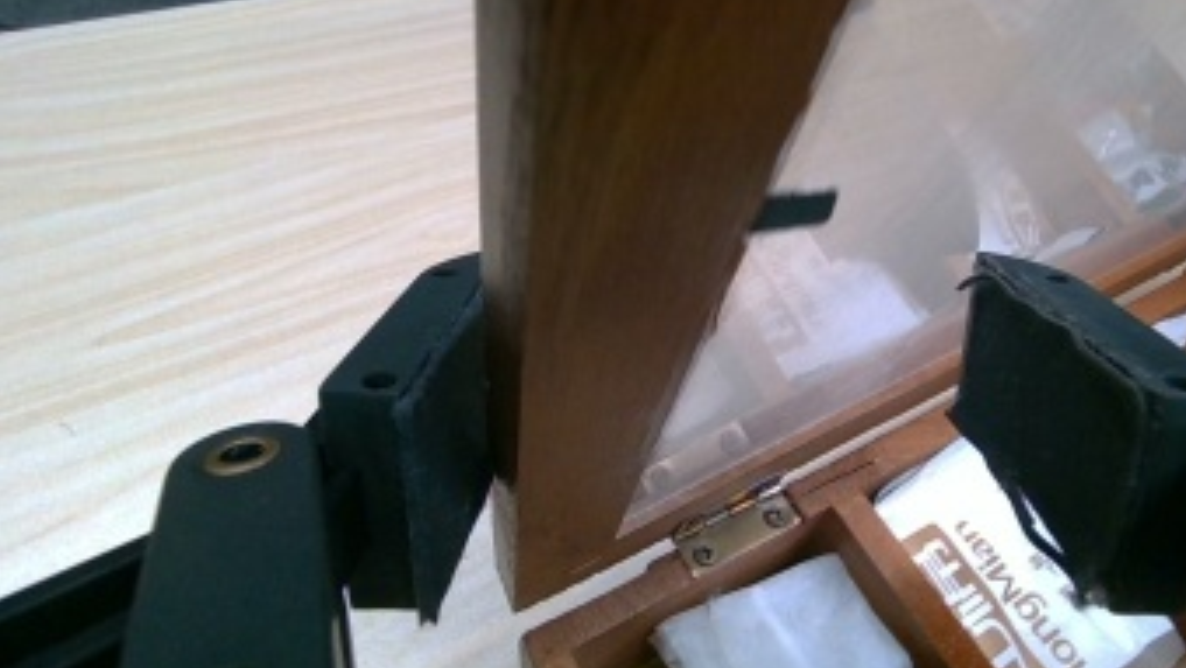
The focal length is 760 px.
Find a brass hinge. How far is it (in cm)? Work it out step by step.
Pixel: (757, 515)
Edges: (680, 555), (790, 500)
Span in pixels = √((790 − 680)² + (555 − 500)²) = 123 px
Actual span ≈ 2.4 cm
Depth = focal length × actual span / span in pixels = 760 × 2.4 / 123 = 14.8 cm
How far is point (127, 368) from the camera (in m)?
0.204
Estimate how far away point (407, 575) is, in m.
0.071
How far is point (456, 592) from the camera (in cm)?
17.5
